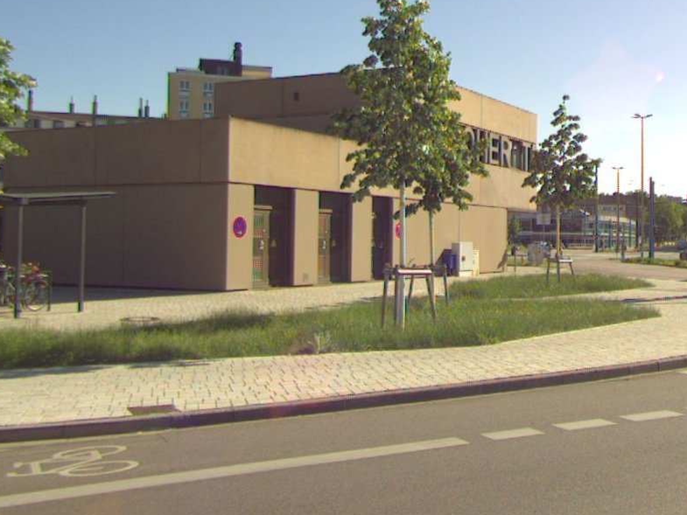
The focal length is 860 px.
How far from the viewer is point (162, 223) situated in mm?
25338

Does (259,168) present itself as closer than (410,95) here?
No

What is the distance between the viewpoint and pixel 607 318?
14961mm

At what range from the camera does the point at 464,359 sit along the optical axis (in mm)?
9940

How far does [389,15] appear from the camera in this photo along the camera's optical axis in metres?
13.8

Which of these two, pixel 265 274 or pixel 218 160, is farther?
pixel 265 274

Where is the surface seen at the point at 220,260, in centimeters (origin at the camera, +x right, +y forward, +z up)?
(-318, 2418, -8)

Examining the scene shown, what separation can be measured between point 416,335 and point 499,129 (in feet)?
91.5

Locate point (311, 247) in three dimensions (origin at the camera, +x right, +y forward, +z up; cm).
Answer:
(-90, 2733, 32)

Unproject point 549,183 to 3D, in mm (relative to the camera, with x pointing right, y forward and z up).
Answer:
(6332, 25935, 2191)

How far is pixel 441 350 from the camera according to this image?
35.5 ft

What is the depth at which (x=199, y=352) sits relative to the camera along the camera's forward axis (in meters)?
11.7

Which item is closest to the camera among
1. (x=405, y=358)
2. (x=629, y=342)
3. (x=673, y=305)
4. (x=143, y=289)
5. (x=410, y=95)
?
(x=405, y=358)

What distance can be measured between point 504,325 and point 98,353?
5.62 m

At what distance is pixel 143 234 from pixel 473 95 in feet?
54.4

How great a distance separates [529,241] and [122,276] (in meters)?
37.1

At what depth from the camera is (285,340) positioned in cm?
1213

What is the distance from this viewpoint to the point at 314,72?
110 feet

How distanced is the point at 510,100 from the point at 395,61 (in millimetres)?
27381

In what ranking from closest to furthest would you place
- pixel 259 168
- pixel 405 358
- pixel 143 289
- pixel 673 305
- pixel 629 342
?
pixel 405 358, pixel 629 342, pixel 673 305, pixel 143 289, pixel 259 168

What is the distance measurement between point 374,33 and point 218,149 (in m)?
11.2

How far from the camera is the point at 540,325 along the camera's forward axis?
45.2 feet

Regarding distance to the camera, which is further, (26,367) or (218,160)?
(218,160)
